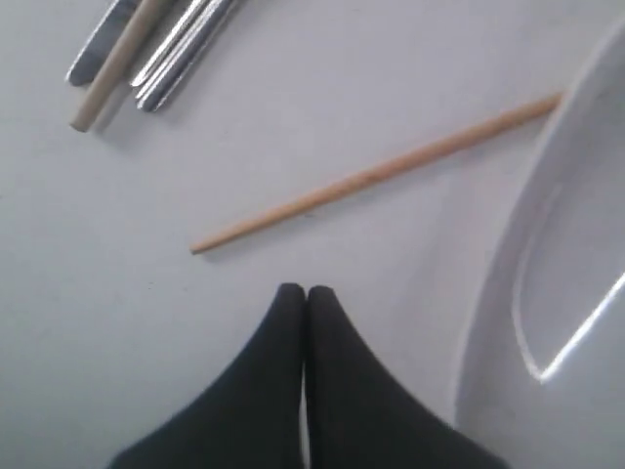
Q1. If I wanted my jaws lined up with the loose chopstick, how far would I slide sideways in mm? Roughly is fine.
A1. right: 33 mm

Q2. What is the depth gap between the gripper fingertips and the plate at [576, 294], along the approach direction only in mm? Roughly is fine.
A2. around 113 mm

Q3. What forward distance along the gripper's pointing direction separates the fingertips from the loose chopstick in mm? Roughly is fine.
A3. around 122 mm

